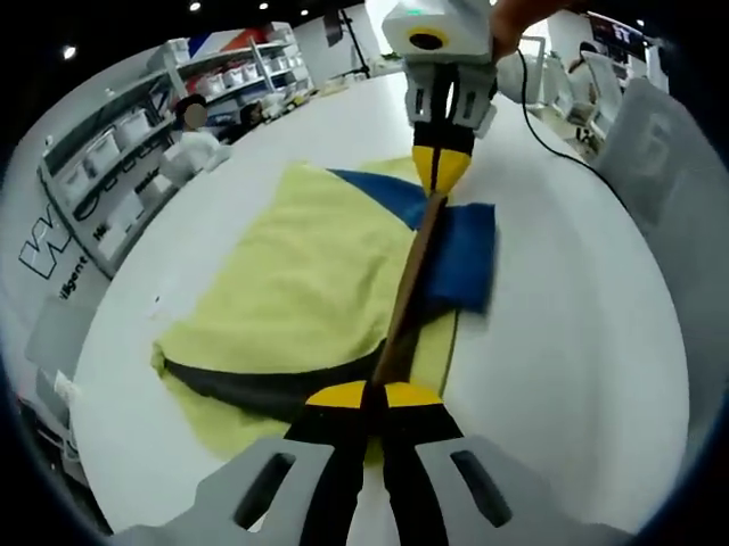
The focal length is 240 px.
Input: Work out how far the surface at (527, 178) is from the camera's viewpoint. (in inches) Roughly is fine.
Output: 8in
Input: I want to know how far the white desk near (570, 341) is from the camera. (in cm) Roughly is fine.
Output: 10cm
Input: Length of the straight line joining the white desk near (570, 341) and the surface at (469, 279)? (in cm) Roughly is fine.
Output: 8cm
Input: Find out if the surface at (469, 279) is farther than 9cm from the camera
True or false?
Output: True
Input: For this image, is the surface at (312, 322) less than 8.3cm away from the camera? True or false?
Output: False
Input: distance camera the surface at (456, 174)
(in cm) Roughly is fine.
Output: 18cm
